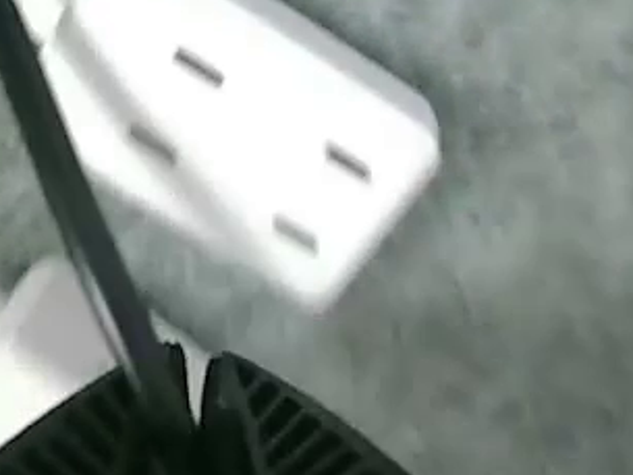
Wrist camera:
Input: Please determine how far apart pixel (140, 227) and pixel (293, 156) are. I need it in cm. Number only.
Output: 3.7
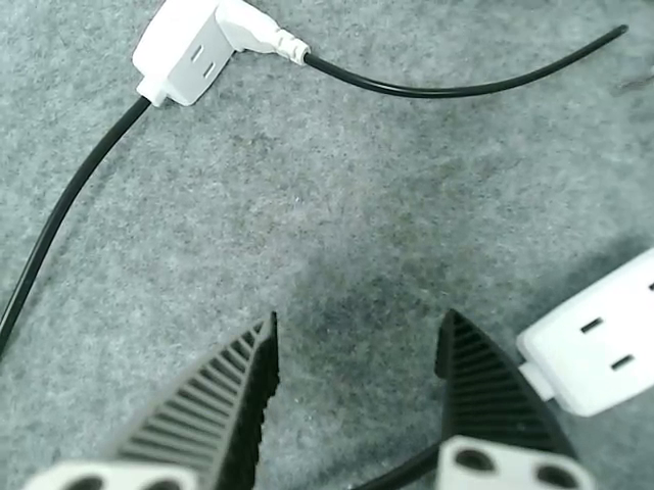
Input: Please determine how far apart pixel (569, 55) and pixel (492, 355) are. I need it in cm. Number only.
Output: 11.8
